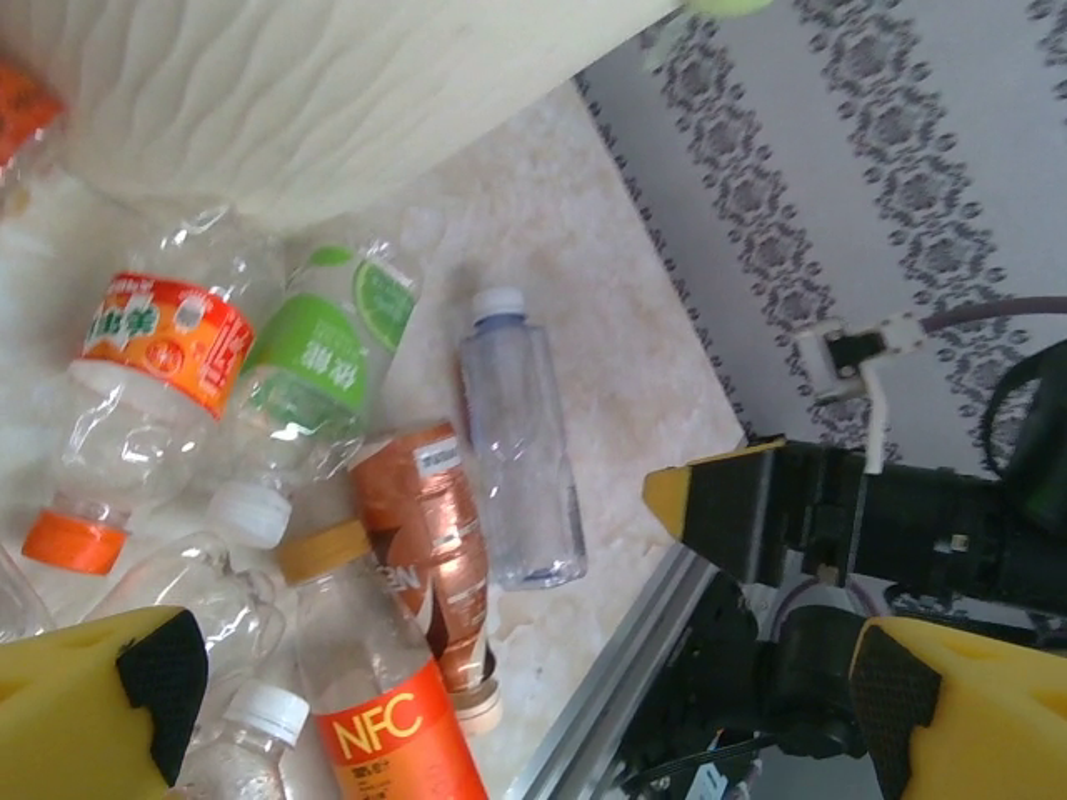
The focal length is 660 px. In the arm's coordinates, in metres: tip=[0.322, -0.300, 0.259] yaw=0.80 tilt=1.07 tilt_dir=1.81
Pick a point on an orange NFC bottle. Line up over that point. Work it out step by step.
Orange NFC bottle: at (390, 734)
Where the gripper would land: (96, 655)
Offset right in the image ≈ 0.103 m
Offset up in the image ≈ -0.028 m
Image right, in the arm's axes = (cos(yaw), sin(yaw)) = (cos(0.80), sin(0.80)) = (0.697, 0.717)
Image up, in the arm's axes = (-sin(yaw), cos(yaw)) = (-0.717, 0.697)
Move = offset right · image right + offset up · image up = 0.103 · (0.697, 0.717) + (-0.028) · (-0.717, 0.697) = (0.092, 0.054) m
Target = tip + move = (0.322, -0.300) + (0.092, 0.054) = (0.414, -0.246) m
Length of the move = √(0.092² + 0.054²) = 0.107 m
Lined up already (within 0.02 m)? 0.107 ≥ 0.02, so no
